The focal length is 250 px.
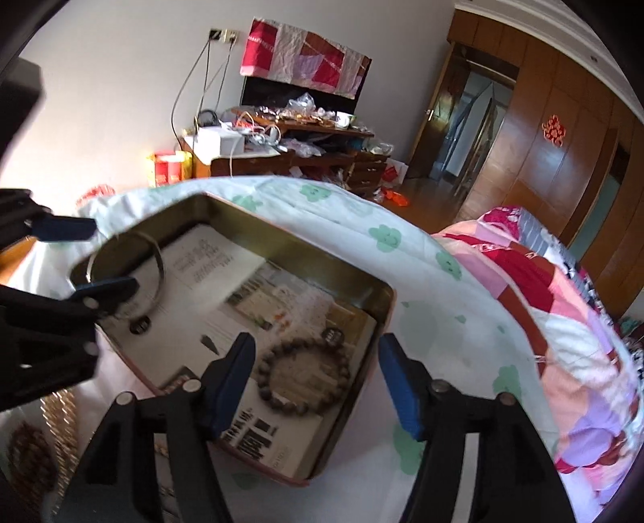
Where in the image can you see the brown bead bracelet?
[304,376]

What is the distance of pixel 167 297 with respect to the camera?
0.17m

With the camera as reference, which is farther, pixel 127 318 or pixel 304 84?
pixel 304 84

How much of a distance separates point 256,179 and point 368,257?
200mm

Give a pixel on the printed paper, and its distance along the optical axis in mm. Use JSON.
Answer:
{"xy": [209, 262], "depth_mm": 211}

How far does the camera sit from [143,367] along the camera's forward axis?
4.99 inches

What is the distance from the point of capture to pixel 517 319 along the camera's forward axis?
328 millimetres

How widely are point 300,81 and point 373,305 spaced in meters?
1.51

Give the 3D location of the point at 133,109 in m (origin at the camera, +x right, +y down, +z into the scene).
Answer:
(-0.925, -0.843, 0.788)

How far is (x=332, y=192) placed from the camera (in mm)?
362

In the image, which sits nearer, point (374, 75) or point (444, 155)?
point (374, 75)

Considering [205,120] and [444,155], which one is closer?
[205,120]

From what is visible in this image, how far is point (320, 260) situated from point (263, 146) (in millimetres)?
1095

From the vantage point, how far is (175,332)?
0.505ft

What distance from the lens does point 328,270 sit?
7.99 inches

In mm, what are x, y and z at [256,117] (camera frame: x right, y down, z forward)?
(-302, -820, 1077)

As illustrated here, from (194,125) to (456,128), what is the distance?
3950 mm

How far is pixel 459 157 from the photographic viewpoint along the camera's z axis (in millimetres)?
3793

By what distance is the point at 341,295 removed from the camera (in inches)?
8.34
